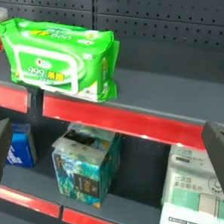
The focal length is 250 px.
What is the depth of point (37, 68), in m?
0.409
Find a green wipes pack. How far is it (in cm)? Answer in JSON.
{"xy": [60, 56], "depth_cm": 37.9}
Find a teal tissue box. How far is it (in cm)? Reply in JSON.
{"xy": [87, 166], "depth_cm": 60.7}
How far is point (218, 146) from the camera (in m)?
0.115
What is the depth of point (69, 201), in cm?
73.7
